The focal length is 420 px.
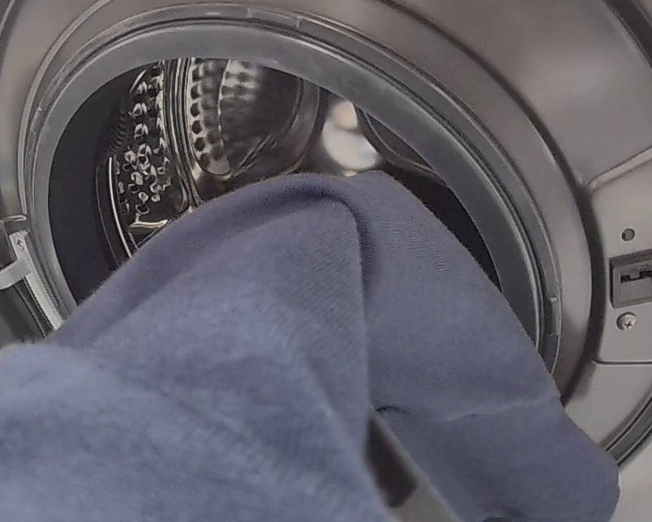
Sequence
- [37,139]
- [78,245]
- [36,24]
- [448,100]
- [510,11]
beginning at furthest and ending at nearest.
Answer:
[78,245]
[37,139]
[36,24]
[448,100]
[510,11]

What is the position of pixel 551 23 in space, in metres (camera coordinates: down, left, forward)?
(-0.071, -0.076, 0.114)

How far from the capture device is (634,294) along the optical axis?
6.28 inches

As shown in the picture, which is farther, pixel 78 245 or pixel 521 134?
pixel 78 245

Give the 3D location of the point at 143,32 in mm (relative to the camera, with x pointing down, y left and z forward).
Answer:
(-96, 79, 153)

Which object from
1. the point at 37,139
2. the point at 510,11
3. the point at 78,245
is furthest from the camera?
the point at 78,245

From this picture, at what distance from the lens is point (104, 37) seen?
6.41 inches

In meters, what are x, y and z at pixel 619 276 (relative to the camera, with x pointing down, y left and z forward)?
(0.013, -0.117, 0.158)

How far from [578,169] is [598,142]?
0.012 metres

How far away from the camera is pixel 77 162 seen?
0.236 m

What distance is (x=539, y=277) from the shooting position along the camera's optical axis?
166mm

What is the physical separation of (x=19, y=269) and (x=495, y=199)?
331 millimetres

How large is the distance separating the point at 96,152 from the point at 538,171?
0.847ft

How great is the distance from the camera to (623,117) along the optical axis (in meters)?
0.125

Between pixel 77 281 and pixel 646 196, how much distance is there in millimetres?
334

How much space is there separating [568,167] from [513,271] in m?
0.046

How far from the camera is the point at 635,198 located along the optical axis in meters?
0.139

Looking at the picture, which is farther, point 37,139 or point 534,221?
point 37,139

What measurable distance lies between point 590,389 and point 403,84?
168 mm

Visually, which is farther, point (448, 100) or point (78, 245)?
point (78, 245)

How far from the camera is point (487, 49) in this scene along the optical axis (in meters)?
0.127

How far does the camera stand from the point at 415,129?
0.145 metres

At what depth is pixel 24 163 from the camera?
235 mm
